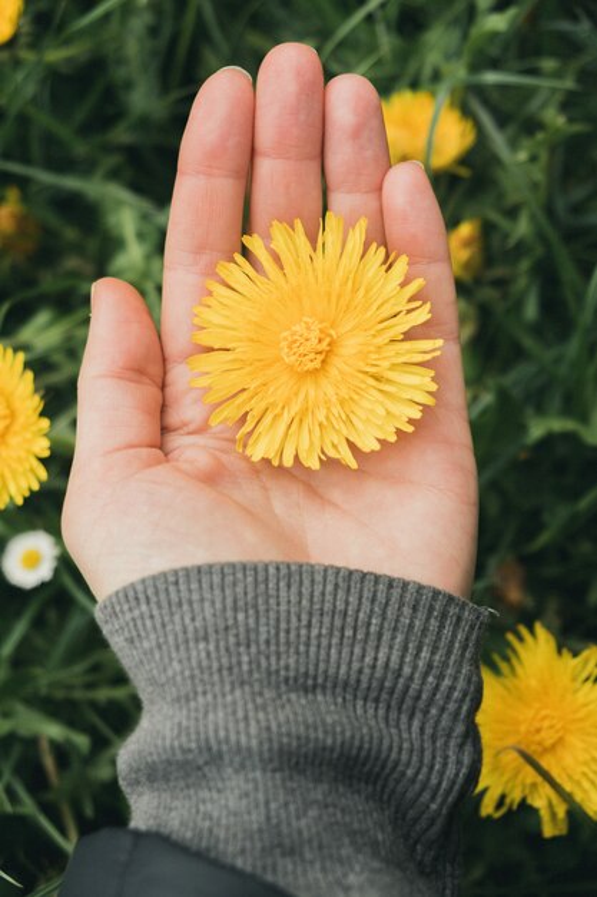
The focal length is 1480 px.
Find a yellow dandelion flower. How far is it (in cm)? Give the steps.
Position in the image: (314, 347)
Edges: (297, 221), (328, 456)
Size in the image = √((328 - 297)² + (456 - 221)²) = 237 px
Real size ≈ 5.3 cm
Distance = focal length × real size / size in the image = 1480 × 5.3 / 237 = 33.1 cm
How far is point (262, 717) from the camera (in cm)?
28.5
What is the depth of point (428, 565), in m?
0.316
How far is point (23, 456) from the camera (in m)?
0.342
